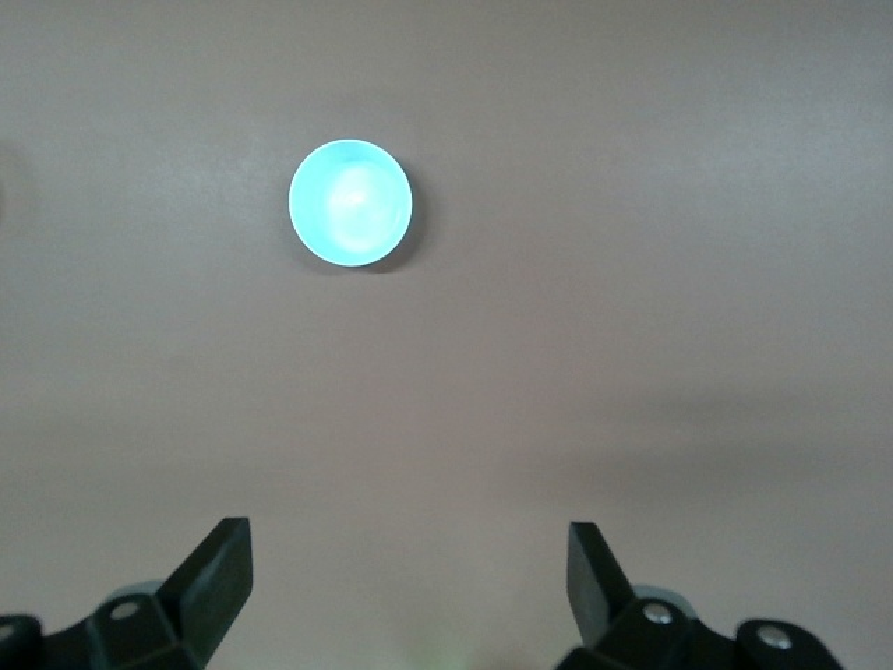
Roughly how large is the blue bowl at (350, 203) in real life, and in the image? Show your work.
True span ~ 12.2 cm
Edge pixels: (350, 140), (350, 267)
Span in the image = 267 - 140 = 127 px
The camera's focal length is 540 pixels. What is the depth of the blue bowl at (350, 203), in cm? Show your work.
Distance from the camera = focal length * true span / span in the image = 540 * 12.2 / 127 = 51.9 cm
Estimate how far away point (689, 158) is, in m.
0.539
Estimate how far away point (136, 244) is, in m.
0.572
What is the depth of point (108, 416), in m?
0.600
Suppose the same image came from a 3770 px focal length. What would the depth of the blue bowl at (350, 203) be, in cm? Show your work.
Distance from the camera = focal length * true span / span in the image = 3770 * 12.2 / 127 = 362.2 cm
